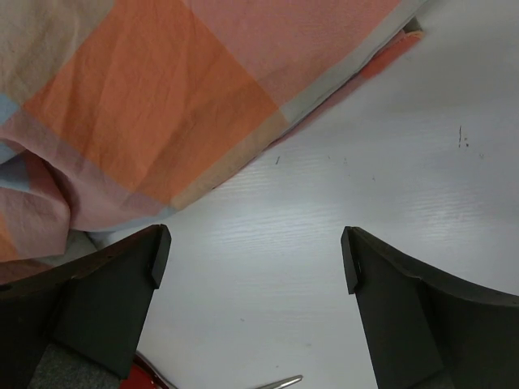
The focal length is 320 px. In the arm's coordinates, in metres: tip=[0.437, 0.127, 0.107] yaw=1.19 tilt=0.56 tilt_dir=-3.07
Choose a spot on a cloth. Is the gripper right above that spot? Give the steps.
Cloth: pixel (135, 103)
Going straight down, the gripper lands at: (291, 176)
Offset right in the picture ~ -0.085 m
Offset up in the picture ~ 0.053 m
Picture right, in the arm's axes = (cos(yaw), sin(yaw)) = (cos(1.19), sin(1.19)) = (0.372, 0.928)
Picture up, in the arm's axes = (-sin(yaw), cos(yaw)) = (-0.928, 0.372)
Move = offset right * picture right + offset up * picture up = -0.085 * (0.372, 0.928) + 0.053 * (-0.928, 0.372) = (-0.081, -0.059) m
Target = tip + move = (0.437, 0.127) + (-0.081, -0.059) = (0.356, 0.068) m
Distance to move = sqrt((-0.081)**2 + (-0.059)**2) = 0.100 m
Lined up (within 0.02 m)? 0.100 >= 0.02, so no
